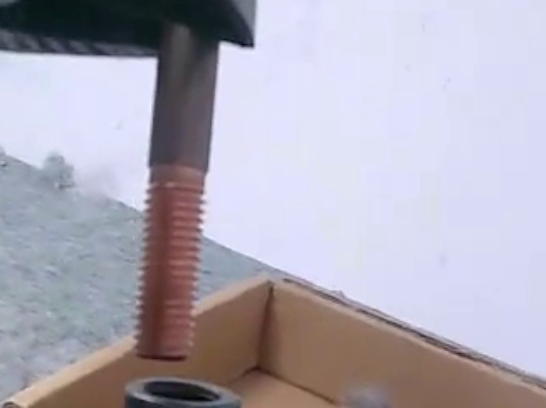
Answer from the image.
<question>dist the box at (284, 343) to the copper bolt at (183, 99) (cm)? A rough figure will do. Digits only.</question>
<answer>21</answer>
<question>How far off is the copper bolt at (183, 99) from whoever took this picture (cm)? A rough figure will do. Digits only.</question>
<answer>12</answer>
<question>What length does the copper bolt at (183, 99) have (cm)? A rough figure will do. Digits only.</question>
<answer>5</answer>
